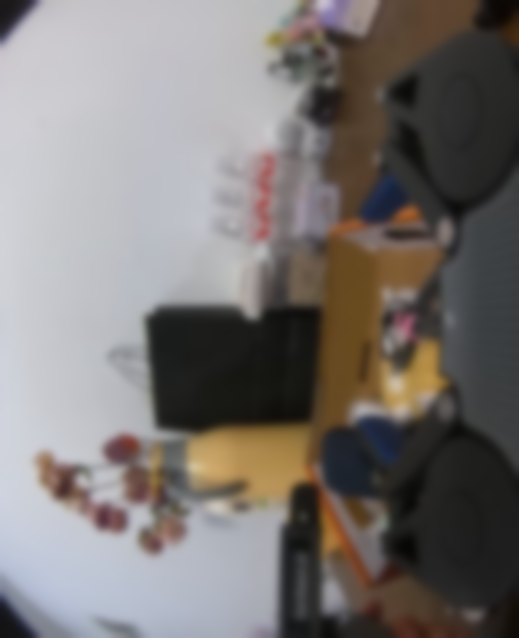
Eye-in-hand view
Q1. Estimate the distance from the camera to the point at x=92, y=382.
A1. 57.2 centimetres

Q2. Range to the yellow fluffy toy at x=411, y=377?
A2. 19.5 centimetres

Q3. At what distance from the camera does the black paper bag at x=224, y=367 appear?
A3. 52.9 centimetres

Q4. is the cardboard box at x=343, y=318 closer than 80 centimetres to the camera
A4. Yep

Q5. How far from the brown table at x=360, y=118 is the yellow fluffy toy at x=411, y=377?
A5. 41.5 centimetres

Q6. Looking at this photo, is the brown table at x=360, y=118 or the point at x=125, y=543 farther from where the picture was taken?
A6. The point at x=125, y=543

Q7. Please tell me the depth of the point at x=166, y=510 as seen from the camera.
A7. 53.1 centimetres

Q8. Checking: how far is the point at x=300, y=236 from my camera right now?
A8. 50.1 centimetres

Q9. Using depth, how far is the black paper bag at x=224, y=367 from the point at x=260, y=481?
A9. 21.5 centimetres

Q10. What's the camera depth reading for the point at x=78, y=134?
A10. 45.0 centimetres

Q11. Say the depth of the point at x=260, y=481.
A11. 42.3 centimetres

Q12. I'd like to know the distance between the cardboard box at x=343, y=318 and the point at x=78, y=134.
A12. 69.3 centimetres

